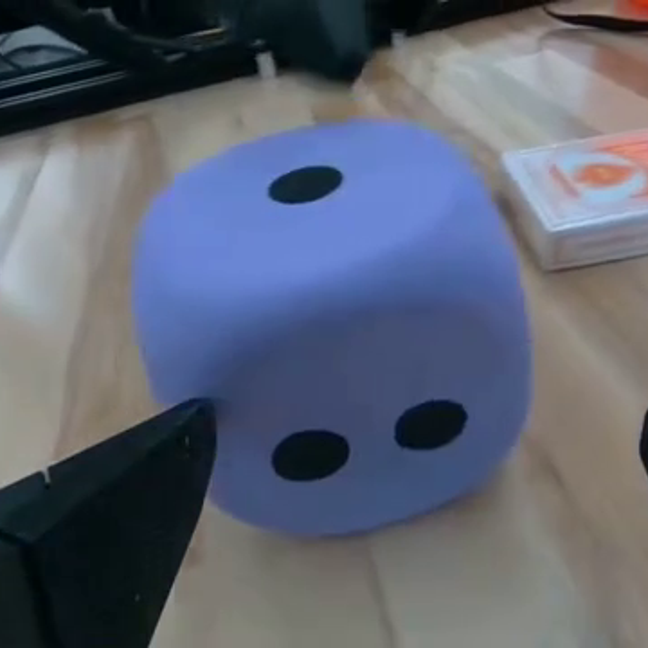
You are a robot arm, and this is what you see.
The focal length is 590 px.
### Grasp planning: width of the purple dotted die?
[A] 0.03 m [B] 0.37 m [C] 0.08 m [D] 0.17 m
[C] 0.08 m

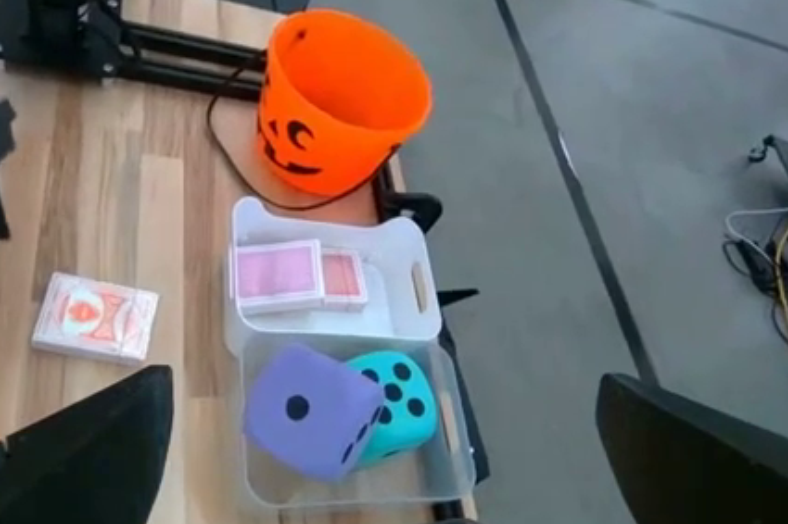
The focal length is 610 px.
### Grasp planning: width of the purple die located at (314, 402)?
[A] 0.19 m [B] 0.09 m [C] 0.41 m [D] 0.04 m
[B] 0.09 m

